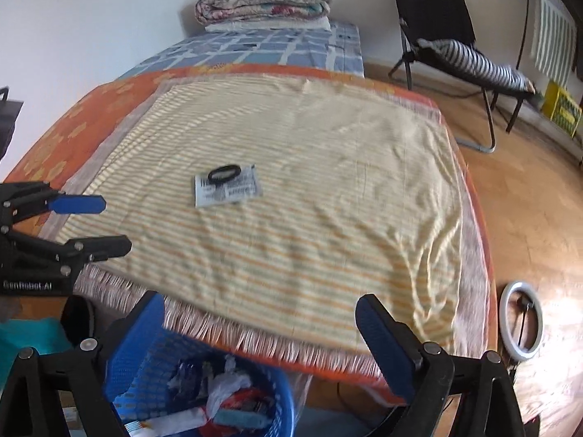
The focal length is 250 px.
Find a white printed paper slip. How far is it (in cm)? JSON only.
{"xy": [229, 191], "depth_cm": 29.8}
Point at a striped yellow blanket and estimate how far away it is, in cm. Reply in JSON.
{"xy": [317, 151], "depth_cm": 33.8}
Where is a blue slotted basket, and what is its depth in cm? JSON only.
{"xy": [281, 424], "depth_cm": 20.3}
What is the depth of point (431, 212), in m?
0.266
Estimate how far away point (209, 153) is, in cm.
35.1
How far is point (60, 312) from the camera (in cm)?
52.1
